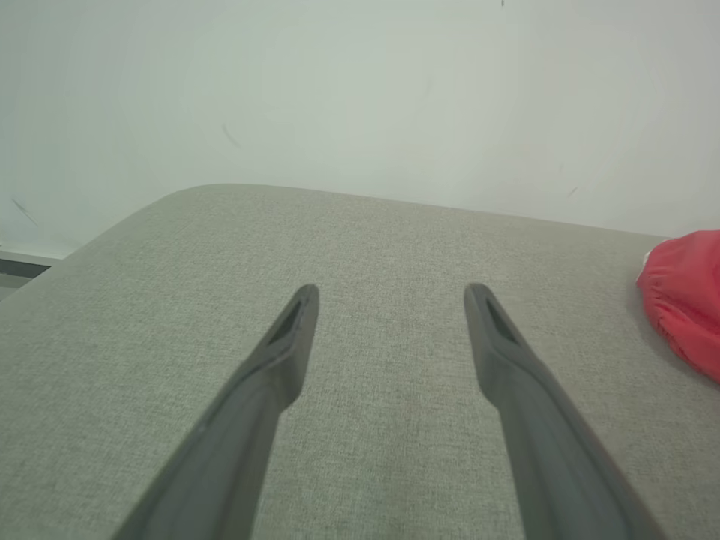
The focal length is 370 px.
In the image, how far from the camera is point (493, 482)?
0.174 m

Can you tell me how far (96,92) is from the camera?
592 millimetres

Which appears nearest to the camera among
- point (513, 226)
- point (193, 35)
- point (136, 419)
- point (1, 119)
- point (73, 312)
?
point (136, 419)

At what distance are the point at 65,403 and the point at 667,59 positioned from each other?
0.744m

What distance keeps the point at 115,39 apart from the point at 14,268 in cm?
55.9

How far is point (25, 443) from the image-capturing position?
186 mm

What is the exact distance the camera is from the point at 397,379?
0.219 m

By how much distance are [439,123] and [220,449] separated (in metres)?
0.568

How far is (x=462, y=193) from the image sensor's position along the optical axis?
1.971ft

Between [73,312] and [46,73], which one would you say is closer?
[73,312]

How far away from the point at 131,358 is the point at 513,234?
351mm

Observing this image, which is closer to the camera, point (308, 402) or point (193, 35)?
point (308, 402)

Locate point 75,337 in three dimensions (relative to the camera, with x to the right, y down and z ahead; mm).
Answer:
(-185, 44, 246)

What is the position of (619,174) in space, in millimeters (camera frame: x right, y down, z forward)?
(418, -154, 551)

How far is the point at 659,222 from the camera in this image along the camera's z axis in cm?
58.0

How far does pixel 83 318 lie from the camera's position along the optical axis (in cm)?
26.2

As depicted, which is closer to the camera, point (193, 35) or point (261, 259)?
point (261, 259)

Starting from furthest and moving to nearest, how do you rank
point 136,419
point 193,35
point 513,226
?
point 193,35 → point 513,226 → point 136,419

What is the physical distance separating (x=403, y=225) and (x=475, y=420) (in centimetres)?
22.7

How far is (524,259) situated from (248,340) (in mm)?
249

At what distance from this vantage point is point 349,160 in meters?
0.595

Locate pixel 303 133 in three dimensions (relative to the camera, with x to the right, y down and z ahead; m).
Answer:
(-0.089, -0.216, 0.584)

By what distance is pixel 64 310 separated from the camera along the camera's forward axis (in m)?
0.270
